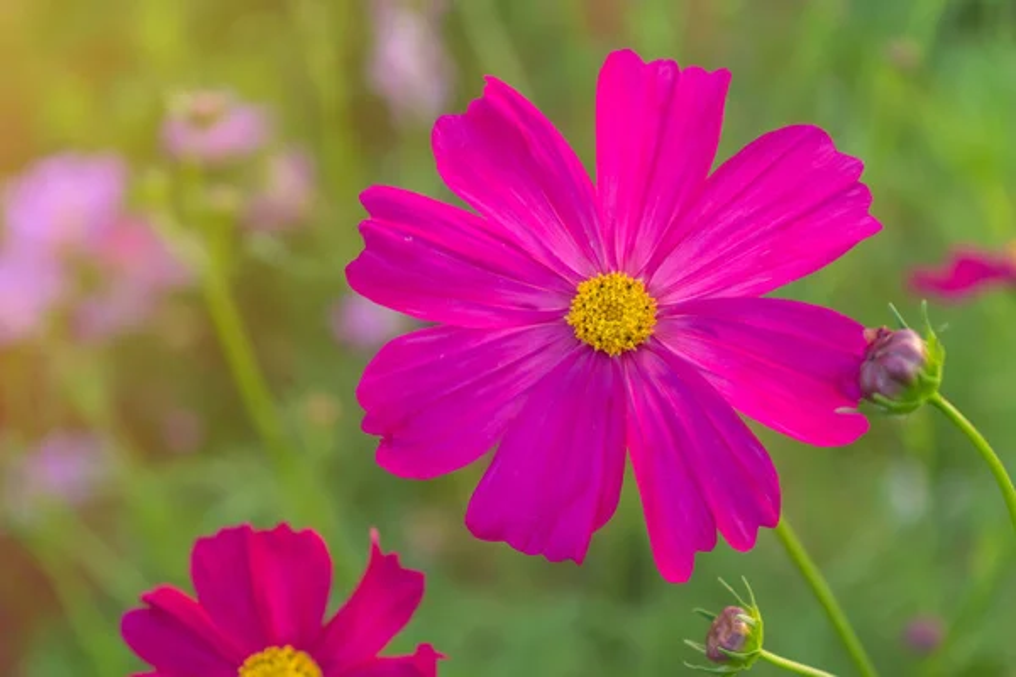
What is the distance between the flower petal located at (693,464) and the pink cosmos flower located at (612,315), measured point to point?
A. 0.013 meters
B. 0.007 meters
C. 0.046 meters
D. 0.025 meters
D.

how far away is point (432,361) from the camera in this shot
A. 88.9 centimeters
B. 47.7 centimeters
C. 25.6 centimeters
C.

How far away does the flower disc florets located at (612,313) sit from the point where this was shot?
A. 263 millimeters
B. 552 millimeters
A.

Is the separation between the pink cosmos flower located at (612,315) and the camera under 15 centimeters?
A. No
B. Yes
A.

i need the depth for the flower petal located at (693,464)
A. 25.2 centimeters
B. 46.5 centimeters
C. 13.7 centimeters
A.

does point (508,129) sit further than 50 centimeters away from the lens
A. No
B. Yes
A.

